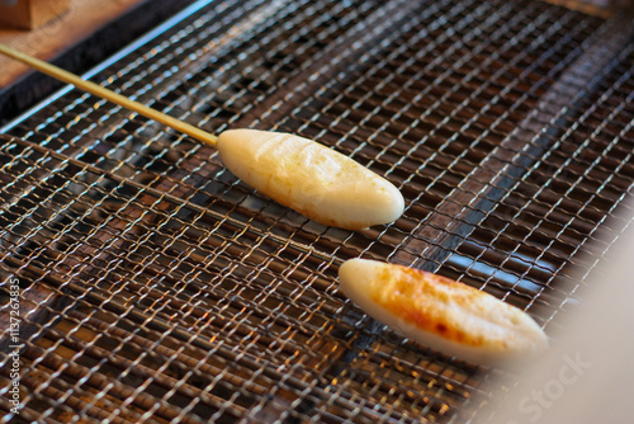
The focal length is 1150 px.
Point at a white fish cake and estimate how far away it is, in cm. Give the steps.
Location: (440, 312)
Endpoints: (339, 274), (542, 348)
Size in pixels = √((542 - 339)² + (348 - 274)²) = 216 px
Real size ≈ 11.0 cm
Distance from the camera = focal length · real size / size in pixels = 1150 · 11.0 / 216 = 58.6 cm
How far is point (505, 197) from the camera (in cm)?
71.5
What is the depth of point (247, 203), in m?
0.719
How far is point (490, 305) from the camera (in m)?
0.590
